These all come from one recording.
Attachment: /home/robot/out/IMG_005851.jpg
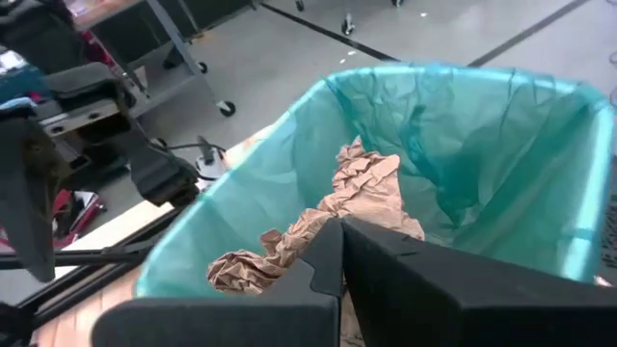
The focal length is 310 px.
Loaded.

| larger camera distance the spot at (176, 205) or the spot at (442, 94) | the spot at (176, 205) |
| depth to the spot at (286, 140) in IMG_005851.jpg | 0.217 meters |
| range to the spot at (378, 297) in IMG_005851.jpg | 0.058 meters |
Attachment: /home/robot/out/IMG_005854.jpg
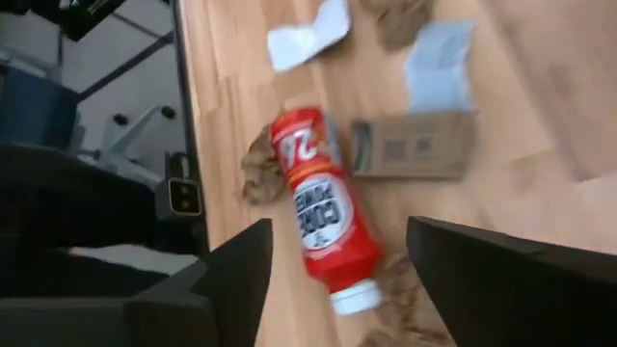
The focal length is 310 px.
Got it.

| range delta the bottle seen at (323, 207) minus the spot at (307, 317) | -0.050 meters |
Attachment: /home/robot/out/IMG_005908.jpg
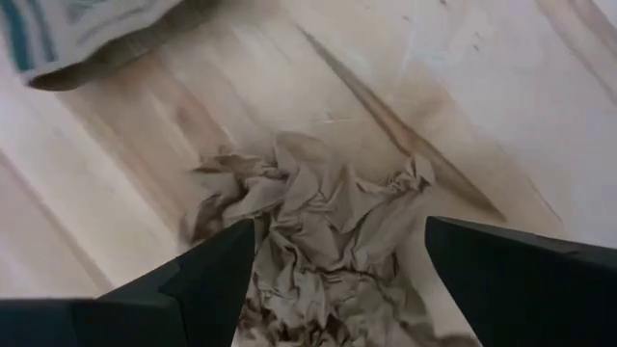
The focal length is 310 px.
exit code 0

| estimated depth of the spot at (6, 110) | 0.151 meters |
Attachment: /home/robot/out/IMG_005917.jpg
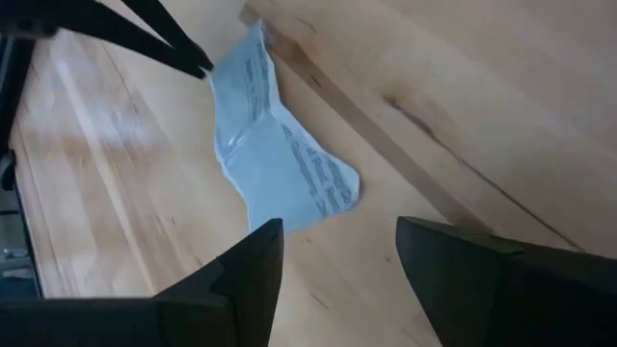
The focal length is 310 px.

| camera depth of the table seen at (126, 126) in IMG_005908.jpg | 0.137 meters |
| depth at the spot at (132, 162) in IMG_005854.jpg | 1.522 meters |
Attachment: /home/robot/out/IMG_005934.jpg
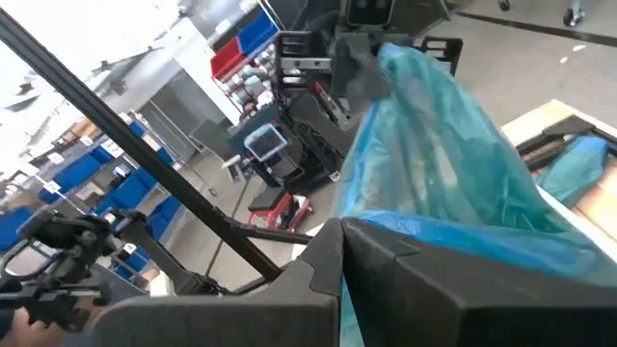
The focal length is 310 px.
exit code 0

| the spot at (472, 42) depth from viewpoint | 3.163 meters |
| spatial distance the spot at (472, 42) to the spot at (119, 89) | 4.680 meters |
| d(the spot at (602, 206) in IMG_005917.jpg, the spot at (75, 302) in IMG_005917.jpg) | 0.120 meters |
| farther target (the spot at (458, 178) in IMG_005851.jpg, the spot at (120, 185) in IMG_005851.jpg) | the spot at (120, 185) in IMG_005851.jpg |
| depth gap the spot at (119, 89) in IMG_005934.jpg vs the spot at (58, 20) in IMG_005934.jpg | 0.925 meters |
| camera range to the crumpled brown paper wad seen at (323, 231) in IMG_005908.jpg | 0.111 meters |
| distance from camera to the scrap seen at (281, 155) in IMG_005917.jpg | 0.152 meters |
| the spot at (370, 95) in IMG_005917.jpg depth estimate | 0.127 meters |
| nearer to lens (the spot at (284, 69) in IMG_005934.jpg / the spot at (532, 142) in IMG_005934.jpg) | the spot at (284, 69) in IMG_005934.jpg |
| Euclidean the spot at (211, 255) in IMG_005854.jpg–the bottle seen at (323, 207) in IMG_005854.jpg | 0.178 meters |
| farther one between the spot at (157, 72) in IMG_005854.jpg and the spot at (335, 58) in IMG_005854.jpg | the spot at (157, 72) in IMG_005854.jpg |
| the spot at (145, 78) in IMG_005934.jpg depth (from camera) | 4.558 meters |
